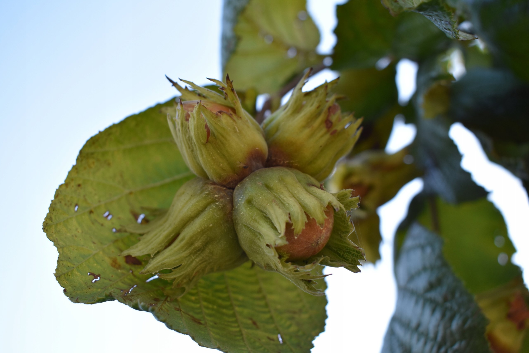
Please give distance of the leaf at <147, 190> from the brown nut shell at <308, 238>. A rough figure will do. 68 mm
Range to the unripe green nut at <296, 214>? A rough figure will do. 164 mm
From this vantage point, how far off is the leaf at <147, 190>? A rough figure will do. 216 mm
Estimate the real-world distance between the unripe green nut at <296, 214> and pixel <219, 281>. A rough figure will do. 49 mm
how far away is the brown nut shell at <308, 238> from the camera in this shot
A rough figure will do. 166 mm
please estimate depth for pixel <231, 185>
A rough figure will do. 180 mm
